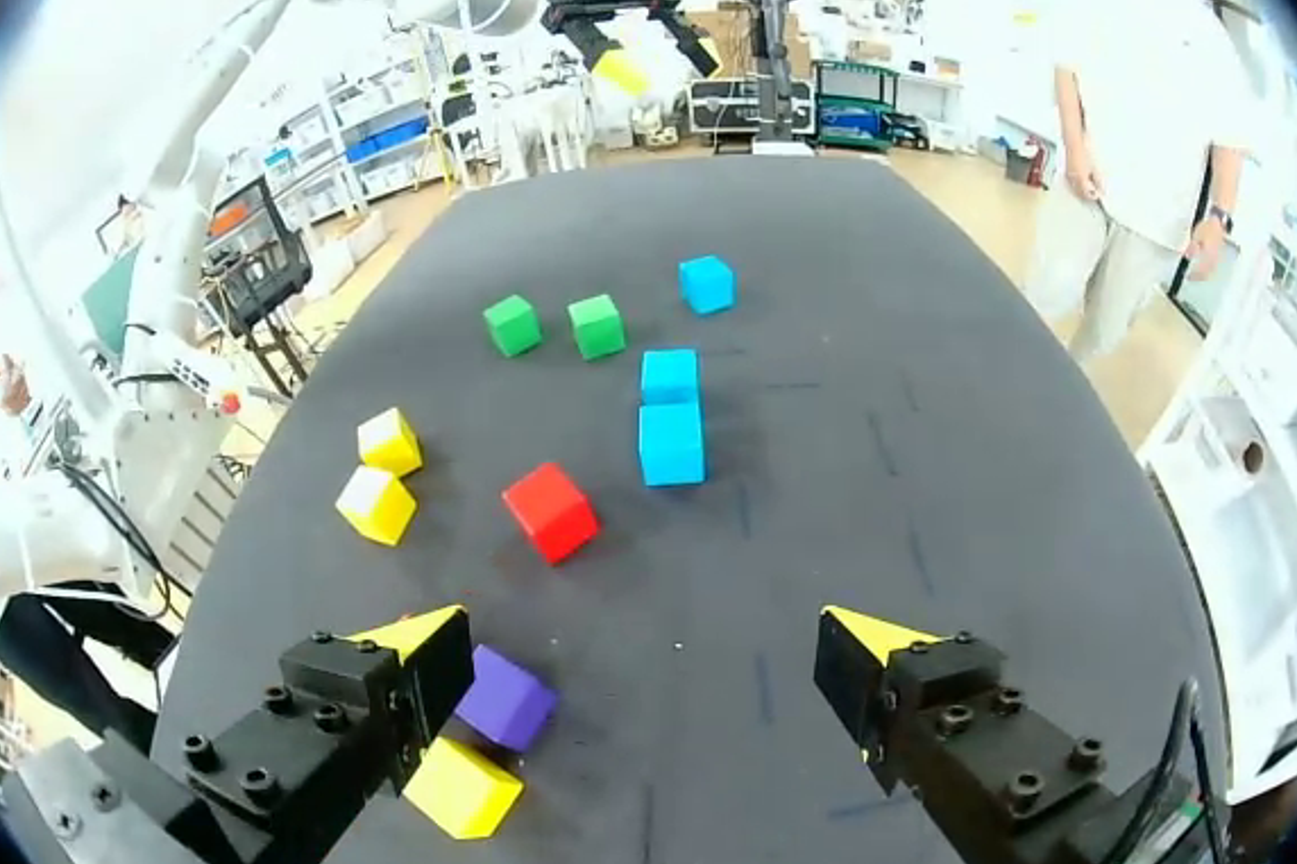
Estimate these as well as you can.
If a ripple spread out evenly in all directions from the camera, which object would it pass first, the blue cube at [674, 456] or the purple cube at [506, 706]?
the purple cube
Which side of the frame should the arm head for if it wants to avoid the yellow cube at [377, 502]: right or left?
right
If a sonar at the camera pinged, whose echo would come back last, the purple cube at [506, 706] or the blue cube at [674, 456]?
the blue cube
If the photo were a map with north at the top, would the purple cube at [506, 706] be north of the yellow cube at [377, 502]?
no
If I push the yellow cube at [377, 502] from its right side, will it move away from the centre or toward the centre of the photo?
away from the centre
